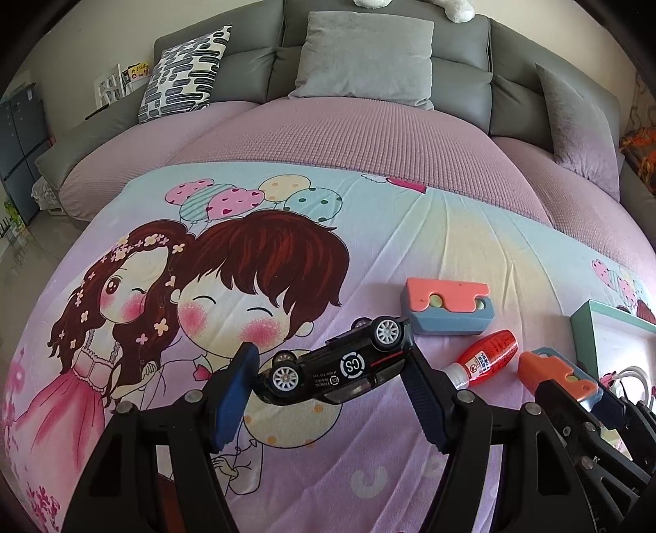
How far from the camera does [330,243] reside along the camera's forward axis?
21.0 centimetres

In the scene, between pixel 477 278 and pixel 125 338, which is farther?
pixel 477 278

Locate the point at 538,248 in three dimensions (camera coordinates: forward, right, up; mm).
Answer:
(216, 247, 40)

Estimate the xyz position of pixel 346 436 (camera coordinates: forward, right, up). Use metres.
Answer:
(0.127, 0.011, -0.090)

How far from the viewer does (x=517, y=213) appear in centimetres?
29.3

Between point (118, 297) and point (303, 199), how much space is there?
8.20 inches

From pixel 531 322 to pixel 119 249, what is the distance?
16.21 inches

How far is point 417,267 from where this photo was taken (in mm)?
197

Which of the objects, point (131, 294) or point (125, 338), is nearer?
point (125, 338)

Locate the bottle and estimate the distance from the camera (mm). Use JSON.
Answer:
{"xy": [483, 359], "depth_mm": 135}

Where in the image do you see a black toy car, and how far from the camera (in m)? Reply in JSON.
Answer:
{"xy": [340, 362], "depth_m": 0.092}

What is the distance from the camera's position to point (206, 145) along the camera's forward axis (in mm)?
399

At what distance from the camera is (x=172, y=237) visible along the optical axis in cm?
21.2

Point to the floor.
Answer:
(24, 262)

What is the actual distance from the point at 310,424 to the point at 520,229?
1.005 feet

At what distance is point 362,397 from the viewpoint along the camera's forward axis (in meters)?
0.14

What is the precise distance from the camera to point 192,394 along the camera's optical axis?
73 millimetres

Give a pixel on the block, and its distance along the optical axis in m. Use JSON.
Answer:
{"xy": [448, 306], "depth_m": 0.156}

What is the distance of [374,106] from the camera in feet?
1.61

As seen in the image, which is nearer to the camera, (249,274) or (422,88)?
(249,274)

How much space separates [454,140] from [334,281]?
1.430 feet
